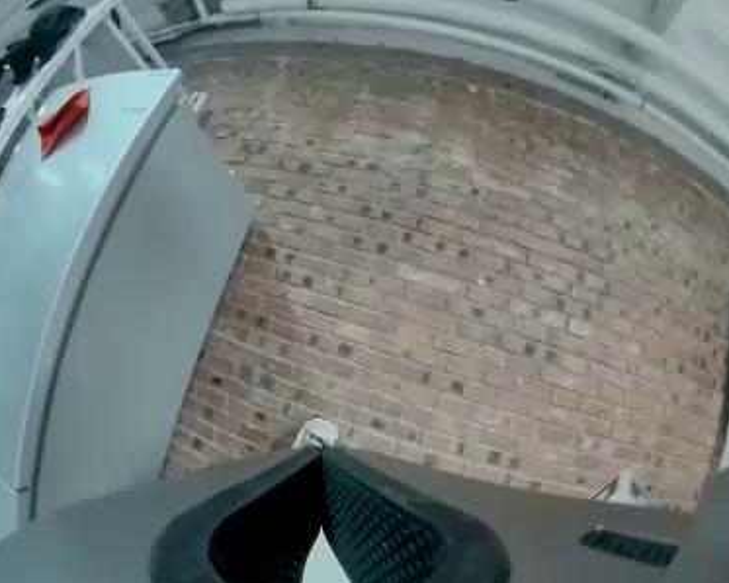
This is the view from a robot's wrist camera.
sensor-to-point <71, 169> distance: 0.362 m
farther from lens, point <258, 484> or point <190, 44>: Point <190, 44>
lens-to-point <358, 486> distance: 0.080 m
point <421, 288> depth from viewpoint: 0.922 m
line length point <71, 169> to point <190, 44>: 1.670 m
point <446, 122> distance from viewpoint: 1.081 m
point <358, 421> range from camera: 0.827 m
